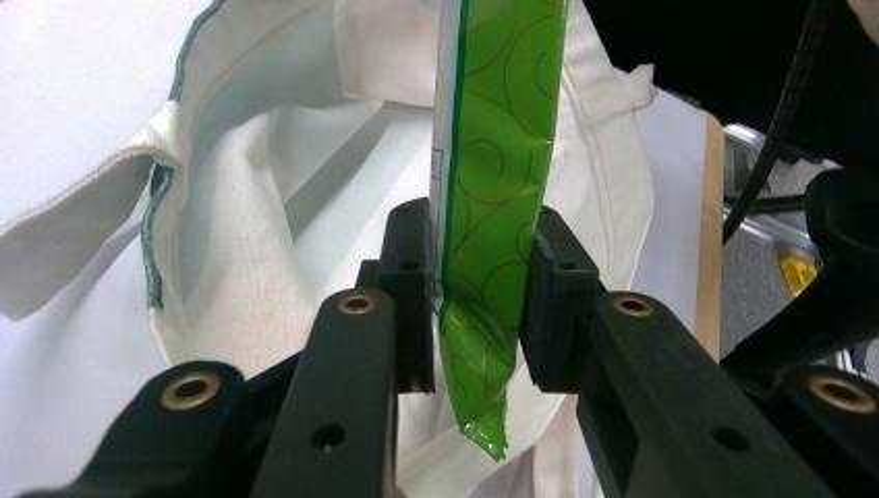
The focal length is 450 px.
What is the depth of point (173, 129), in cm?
12.6
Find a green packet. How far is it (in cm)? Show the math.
Location: (496, 133)
Edge pixels: (435, 224), (534, 230)
Size in the image = sqrt((534 - 435)^2 + (230 - 224)^2) = 99 px
Physical size ≈ 2.0 cm
Distance = focal length * physical size / size in the image = 450 * 2.0 / 99 = 9.1 cm
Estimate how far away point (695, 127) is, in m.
0.41
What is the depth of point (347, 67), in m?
0.27
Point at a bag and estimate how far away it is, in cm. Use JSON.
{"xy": [247, 191], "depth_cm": 17.2}
